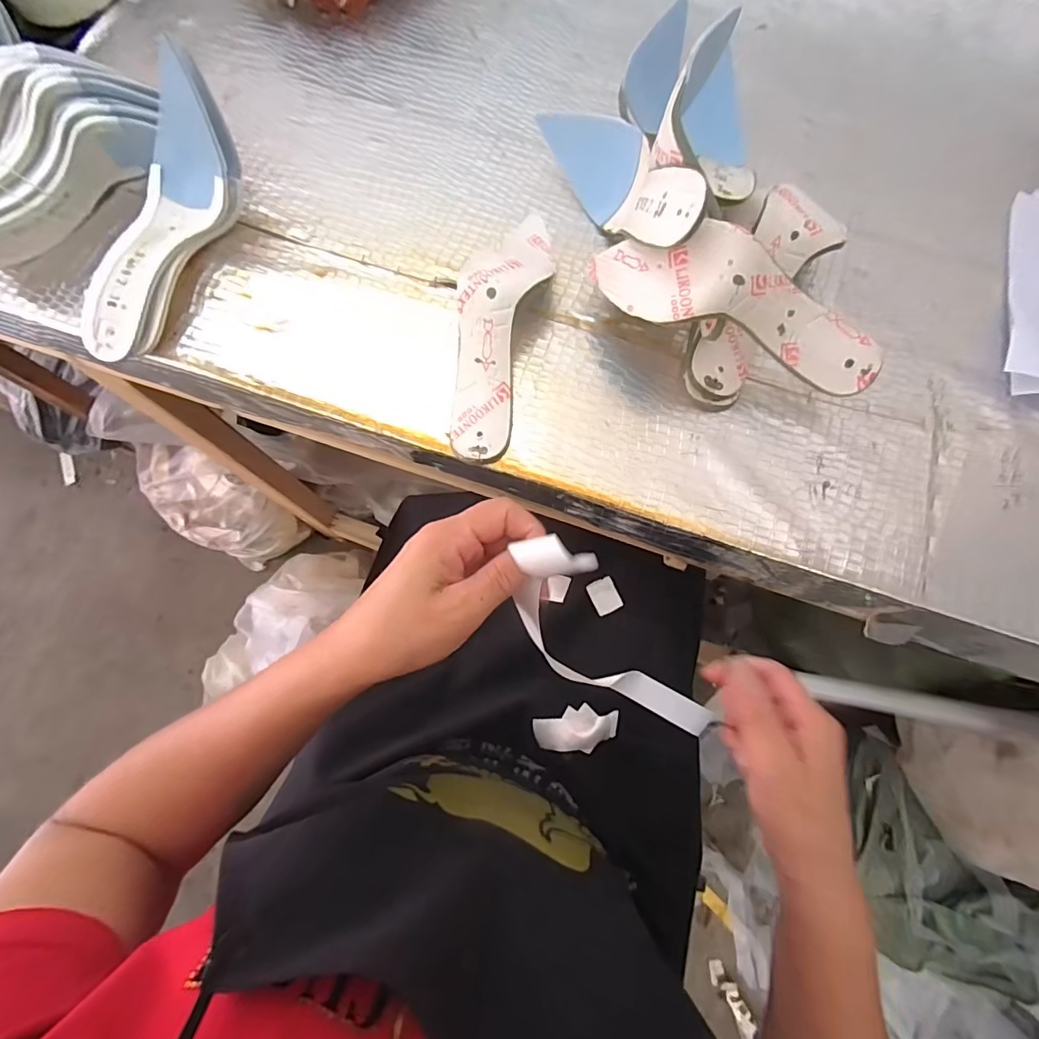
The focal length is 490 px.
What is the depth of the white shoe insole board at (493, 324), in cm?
39.9
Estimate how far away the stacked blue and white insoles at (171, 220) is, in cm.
40.0
